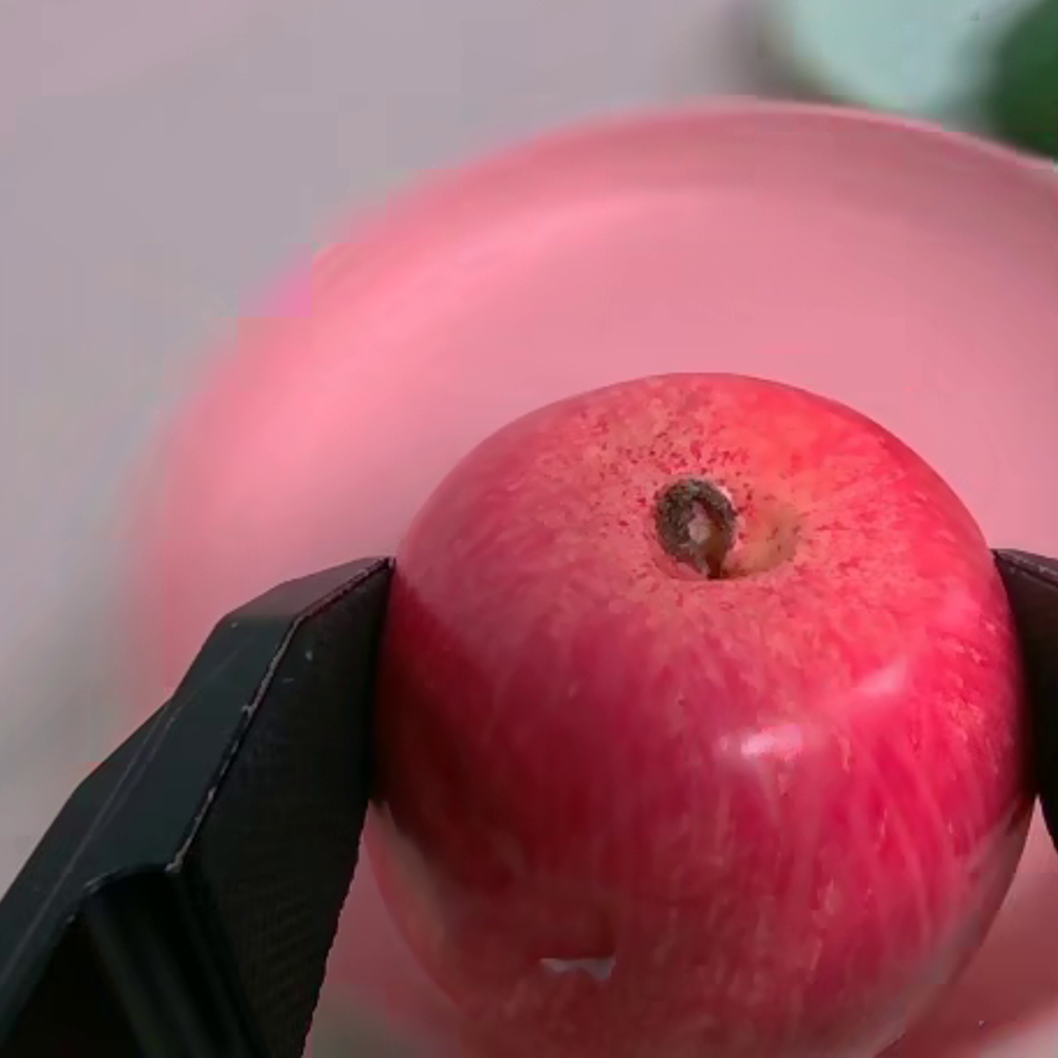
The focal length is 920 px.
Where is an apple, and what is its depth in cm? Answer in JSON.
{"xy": [704, 809], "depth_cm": 6.9}
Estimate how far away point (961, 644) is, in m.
0.08
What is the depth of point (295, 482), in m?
0.19
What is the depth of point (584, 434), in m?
0.09
